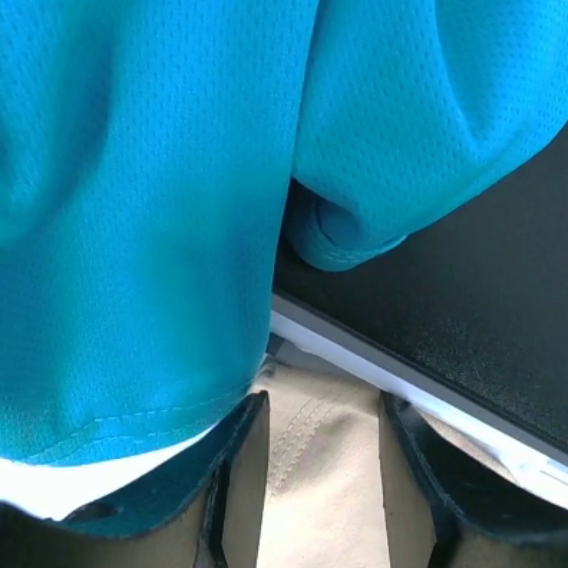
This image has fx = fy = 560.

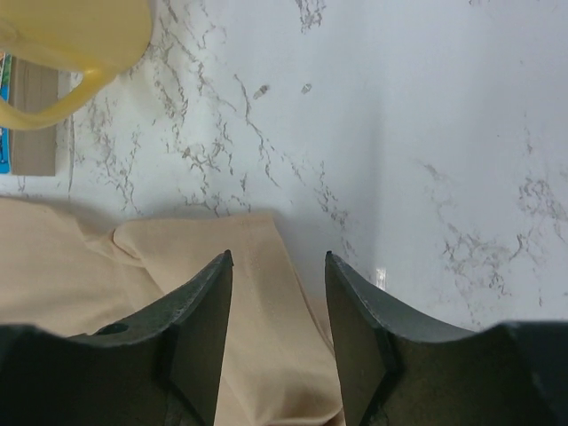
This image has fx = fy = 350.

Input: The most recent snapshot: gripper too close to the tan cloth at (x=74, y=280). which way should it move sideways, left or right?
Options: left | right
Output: right
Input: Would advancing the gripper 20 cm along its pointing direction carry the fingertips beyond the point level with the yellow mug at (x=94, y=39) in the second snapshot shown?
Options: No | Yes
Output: Yes
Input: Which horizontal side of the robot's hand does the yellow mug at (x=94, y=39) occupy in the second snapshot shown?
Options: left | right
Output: left
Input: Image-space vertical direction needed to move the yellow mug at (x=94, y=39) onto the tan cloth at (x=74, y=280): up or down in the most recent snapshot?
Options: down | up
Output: down
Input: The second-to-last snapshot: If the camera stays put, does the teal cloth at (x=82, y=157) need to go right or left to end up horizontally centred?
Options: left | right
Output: right
